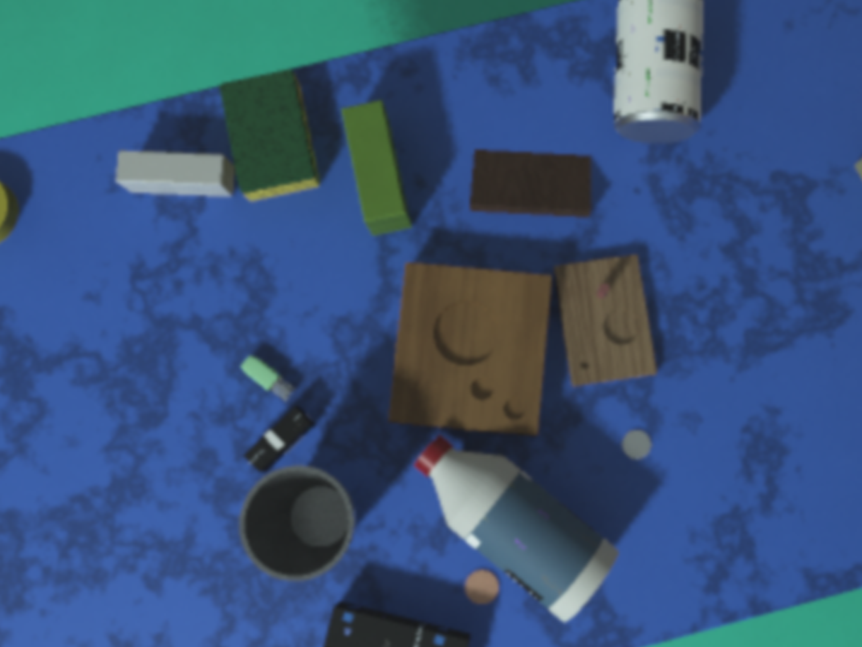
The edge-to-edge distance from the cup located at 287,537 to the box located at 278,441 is 24 millimetres.
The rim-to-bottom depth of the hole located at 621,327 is 5 millimetres.
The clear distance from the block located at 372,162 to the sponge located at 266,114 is 32 millimetres.
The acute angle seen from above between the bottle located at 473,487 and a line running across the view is 40 degrees.
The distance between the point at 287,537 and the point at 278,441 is 71 millimetres.
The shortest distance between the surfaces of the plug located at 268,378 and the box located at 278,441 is 10 millimetres.
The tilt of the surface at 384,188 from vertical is 89 degrees.
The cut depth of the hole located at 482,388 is 7 millimetres.
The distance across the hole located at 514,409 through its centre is 16 millimetres.
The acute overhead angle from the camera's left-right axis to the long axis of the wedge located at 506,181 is 4 degrees.
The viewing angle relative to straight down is 9 degrees.
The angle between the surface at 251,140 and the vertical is 90 degrees.
